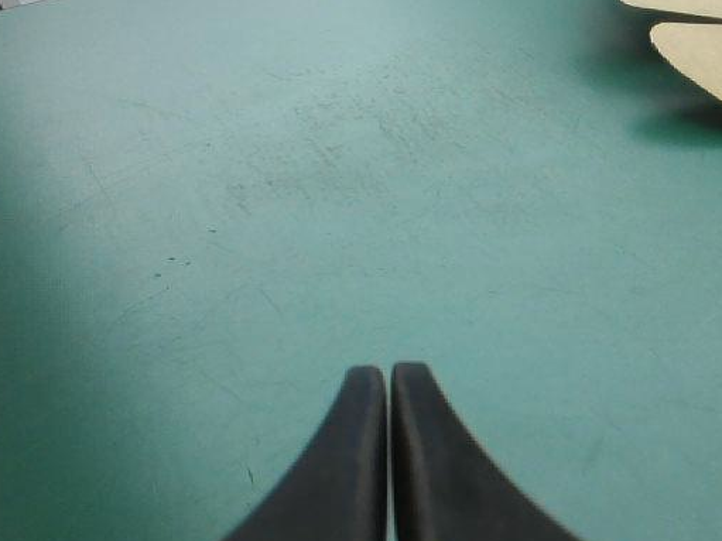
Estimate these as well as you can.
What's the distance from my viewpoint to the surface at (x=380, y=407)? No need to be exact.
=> 100 mm
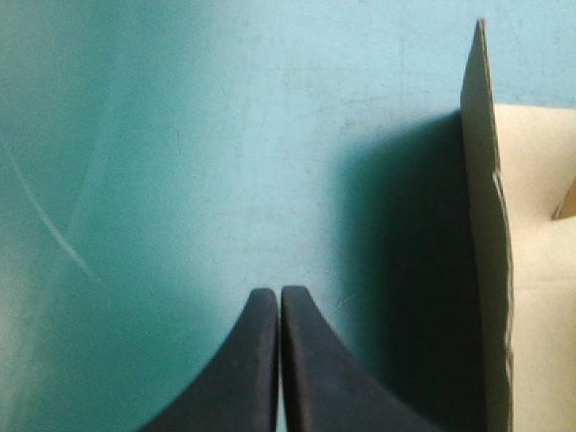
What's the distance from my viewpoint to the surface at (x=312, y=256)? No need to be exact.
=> 253 mm
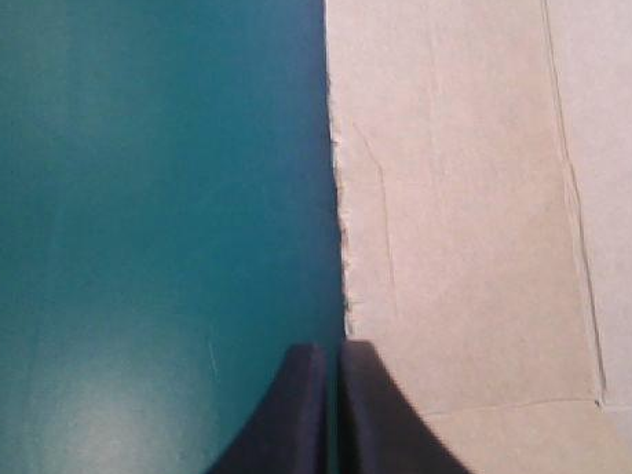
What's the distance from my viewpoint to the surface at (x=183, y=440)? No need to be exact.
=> 269 mm
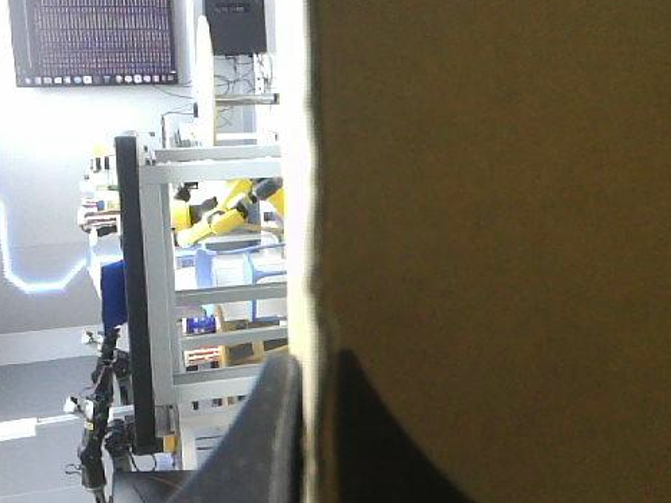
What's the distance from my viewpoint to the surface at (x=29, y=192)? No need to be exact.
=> 4977 mm
